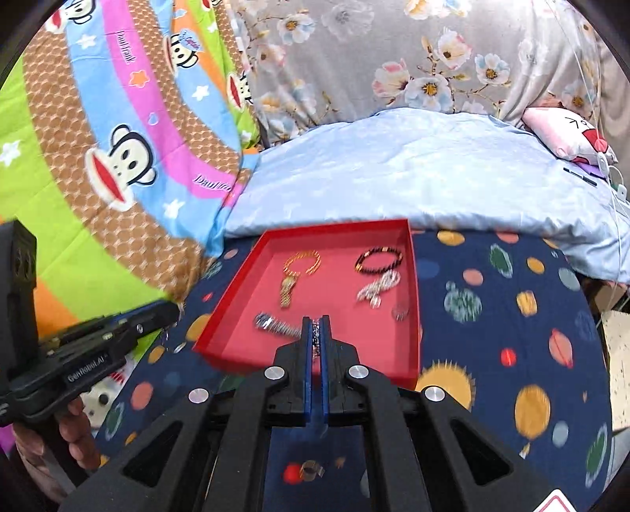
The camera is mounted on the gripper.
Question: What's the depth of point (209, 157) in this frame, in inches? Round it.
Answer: 25 inches

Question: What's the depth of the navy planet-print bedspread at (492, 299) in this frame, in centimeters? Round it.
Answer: 25 centimeters

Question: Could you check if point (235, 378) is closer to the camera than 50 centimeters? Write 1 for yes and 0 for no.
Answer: 1

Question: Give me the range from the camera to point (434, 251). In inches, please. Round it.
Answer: 13 inches

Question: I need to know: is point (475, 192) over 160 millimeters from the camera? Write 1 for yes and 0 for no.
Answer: 1

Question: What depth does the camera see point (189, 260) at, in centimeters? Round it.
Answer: 44 centimeters

